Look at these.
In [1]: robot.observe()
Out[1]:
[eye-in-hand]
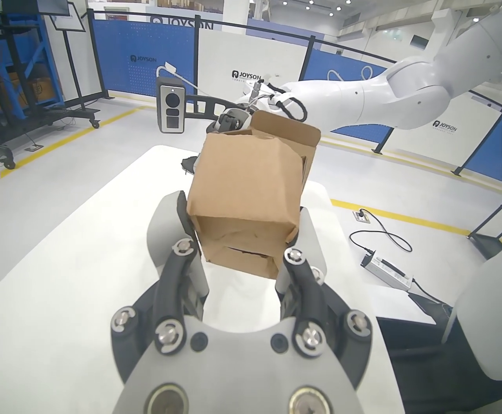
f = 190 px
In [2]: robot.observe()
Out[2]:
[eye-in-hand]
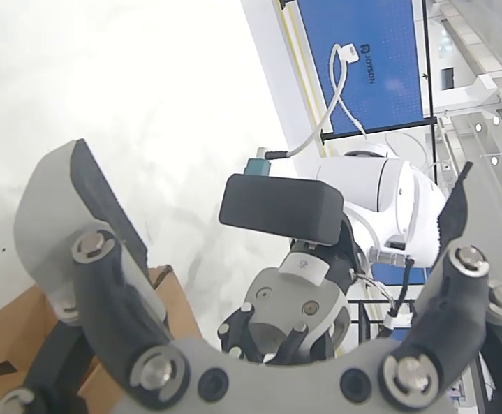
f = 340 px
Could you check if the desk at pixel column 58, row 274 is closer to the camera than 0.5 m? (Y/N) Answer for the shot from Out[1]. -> Y.
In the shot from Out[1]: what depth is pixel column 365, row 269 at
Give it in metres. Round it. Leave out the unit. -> 1.14
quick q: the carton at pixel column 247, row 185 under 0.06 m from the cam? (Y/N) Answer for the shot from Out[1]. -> N.
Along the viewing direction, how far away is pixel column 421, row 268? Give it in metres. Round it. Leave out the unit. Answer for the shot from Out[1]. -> 1.20
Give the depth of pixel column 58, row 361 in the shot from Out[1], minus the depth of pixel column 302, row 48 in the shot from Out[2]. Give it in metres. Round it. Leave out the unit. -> -2.62
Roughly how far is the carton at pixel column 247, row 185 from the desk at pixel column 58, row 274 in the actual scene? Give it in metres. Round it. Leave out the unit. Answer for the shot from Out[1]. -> 0.34
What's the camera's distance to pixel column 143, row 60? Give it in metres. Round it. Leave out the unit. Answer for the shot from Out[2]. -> 0.25
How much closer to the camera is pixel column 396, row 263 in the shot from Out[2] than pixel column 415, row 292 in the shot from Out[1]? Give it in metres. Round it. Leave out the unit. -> 0.77
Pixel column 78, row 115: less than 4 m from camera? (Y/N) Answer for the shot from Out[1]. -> Y.
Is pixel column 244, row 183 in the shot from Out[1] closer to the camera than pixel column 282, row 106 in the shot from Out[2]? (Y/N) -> Y.
